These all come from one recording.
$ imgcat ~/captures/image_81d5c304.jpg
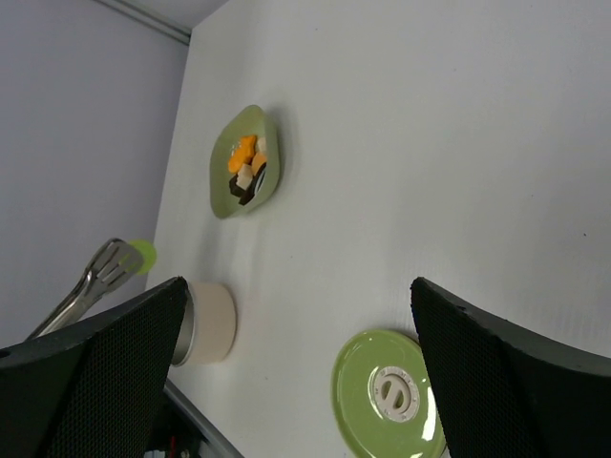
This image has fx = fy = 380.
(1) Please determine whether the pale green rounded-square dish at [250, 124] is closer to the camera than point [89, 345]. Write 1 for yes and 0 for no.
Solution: 0
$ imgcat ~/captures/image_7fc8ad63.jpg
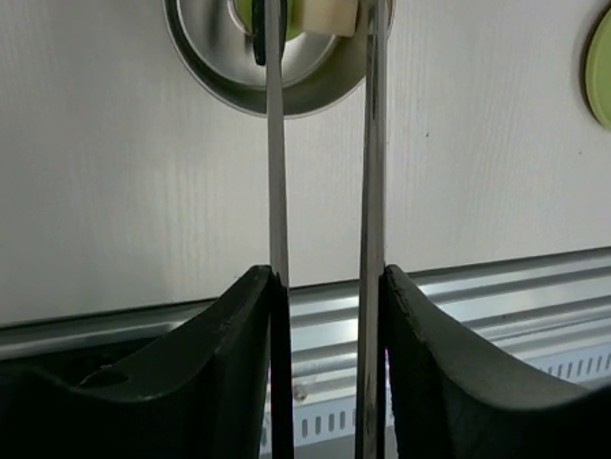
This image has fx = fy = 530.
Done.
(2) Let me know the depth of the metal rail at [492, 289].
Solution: Approx. 43.5 cm.
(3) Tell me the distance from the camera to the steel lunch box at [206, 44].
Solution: Approx. 30.6 cm.
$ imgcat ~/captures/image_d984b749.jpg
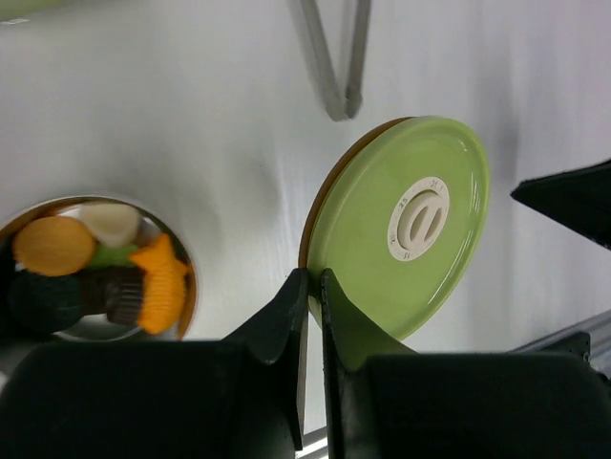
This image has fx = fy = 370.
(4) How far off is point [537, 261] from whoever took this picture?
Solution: Approx. 47.8 cm.
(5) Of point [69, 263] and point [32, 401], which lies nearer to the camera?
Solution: Point [32, 401].
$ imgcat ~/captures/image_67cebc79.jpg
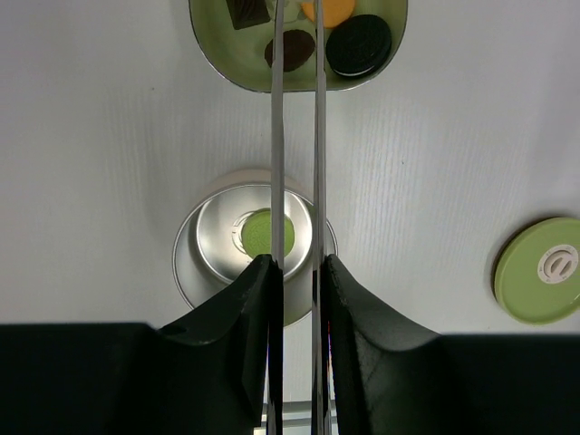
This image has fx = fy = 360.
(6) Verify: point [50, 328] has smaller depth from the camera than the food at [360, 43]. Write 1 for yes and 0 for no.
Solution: 1
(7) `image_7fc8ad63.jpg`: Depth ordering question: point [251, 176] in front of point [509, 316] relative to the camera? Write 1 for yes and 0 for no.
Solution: 1
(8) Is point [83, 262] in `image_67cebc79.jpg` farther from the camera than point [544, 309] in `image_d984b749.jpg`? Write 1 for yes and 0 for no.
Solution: 0
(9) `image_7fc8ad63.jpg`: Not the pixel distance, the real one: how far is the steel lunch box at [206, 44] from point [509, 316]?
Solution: Approx. 32.8 cm.
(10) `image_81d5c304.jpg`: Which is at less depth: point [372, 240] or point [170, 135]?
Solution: Point [372, 240].
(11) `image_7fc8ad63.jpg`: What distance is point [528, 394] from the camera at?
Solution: Approx. 6.6 cm.
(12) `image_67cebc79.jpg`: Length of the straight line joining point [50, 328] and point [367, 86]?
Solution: Approx. 28.5 cm.
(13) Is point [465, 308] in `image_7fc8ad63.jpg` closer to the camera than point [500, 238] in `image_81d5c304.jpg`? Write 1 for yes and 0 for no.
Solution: 0
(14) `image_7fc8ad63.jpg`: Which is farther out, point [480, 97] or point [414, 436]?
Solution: Point [480, 97].
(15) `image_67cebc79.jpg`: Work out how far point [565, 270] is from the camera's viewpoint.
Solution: Approx. 35.1 cm.
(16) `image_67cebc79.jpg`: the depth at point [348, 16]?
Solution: Approx. 25.1 cm.
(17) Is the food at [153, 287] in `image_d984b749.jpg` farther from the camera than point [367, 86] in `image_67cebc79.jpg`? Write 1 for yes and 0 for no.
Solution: 0
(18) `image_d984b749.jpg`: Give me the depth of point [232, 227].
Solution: Approx. 30.0 cm.
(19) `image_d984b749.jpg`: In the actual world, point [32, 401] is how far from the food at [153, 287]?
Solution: Approx. 21.5 cm.
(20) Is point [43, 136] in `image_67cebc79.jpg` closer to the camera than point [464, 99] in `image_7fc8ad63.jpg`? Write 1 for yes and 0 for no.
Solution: 1
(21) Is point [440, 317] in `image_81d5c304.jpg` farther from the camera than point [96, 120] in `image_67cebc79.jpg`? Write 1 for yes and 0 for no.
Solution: 0
